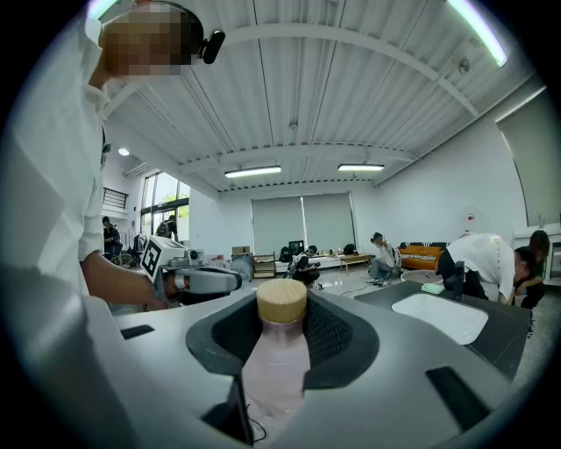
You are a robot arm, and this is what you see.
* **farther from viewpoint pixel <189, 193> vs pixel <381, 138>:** pixel <189, 193>
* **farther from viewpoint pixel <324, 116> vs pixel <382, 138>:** pixel <382, 138>
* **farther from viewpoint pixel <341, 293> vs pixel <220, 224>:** pixel <220, 224>
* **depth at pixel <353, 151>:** 2.35 metres
